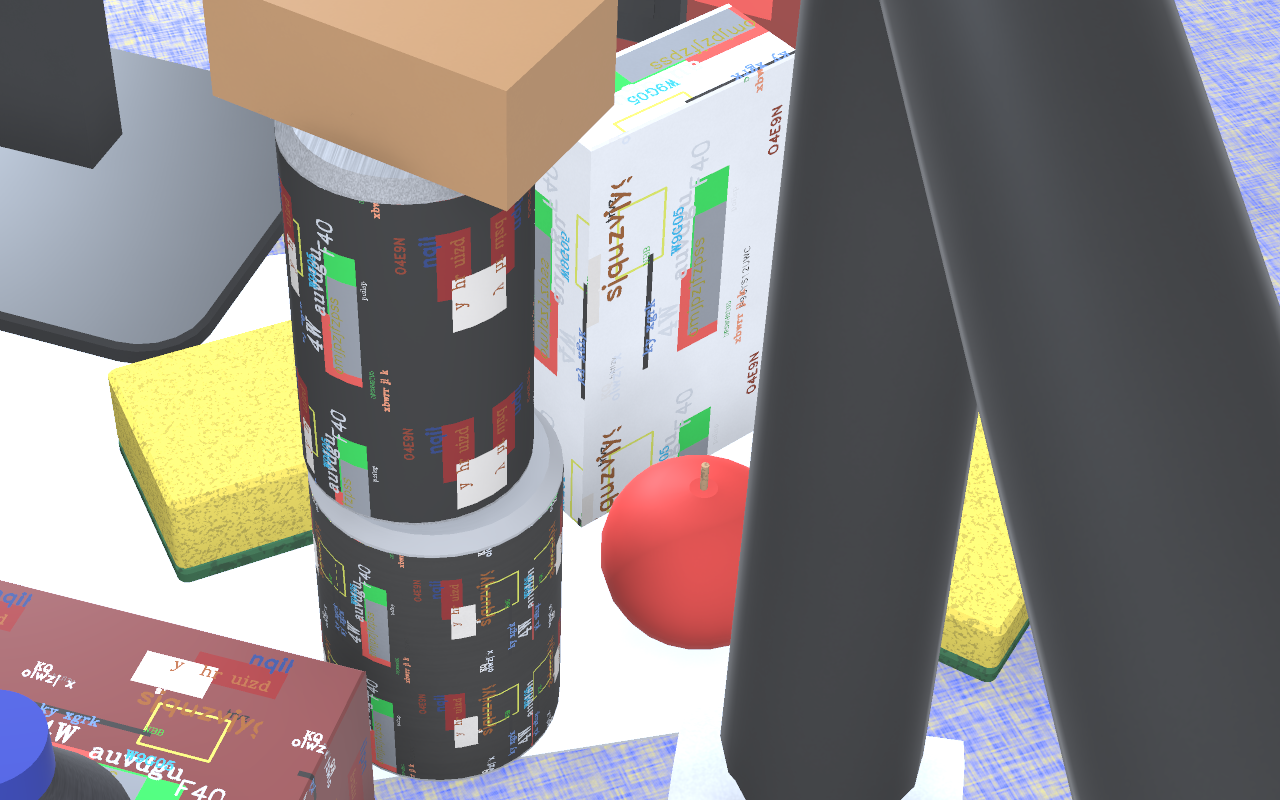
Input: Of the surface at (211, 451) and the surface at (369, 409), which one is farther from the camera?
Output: the surface at (211, 451)
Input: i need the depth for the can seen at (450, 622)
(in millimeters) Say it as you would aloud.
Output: six hundred sixty-eight millimetres
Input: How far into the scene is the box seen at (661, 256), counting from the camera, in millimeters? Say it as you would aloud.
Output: seven hundred forty-five millimetres
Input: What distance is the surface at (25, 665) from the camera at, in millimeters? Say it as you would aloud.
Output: six hundred sixty-seven millimetres
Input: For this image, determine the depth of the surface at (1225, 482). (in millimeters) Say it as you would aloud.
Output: two hundred ninety-six millimetres
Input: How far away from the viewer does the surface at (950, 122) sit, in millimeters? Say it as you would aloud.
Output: three hundred forty-seven millimetres
